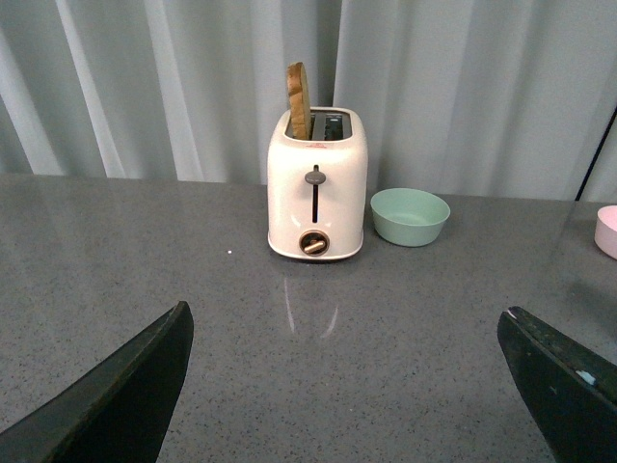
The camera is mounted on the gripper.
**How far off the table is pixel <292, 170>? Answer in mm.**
Its height is 142 mm.

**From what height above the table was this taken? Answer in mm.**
It's 312 mm up.

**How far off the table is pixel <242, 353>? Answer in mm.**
It's 0 mm up.

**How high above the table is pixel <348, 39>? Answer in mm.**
It's 267 mm up.

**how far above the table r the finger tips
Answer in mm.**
The drop is 241 mm.

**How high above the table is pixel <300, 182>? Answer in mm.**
Its height is 128 mm.

